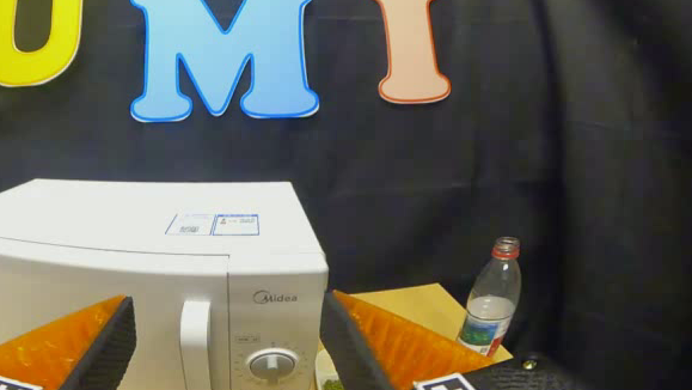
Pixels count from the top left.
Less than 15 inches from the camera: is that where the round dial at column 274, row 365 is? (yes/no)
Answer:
yes
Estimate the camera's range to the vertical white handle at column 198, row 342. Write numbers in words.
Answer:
ten inches
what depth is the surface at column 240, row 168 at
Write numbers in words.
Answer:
twenty-seven inches
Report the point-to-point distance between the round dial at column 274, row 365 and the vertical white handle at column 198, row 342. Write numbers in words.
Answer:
three inches
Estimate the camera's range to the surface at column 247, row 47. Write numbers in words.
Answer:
twenty-five inches
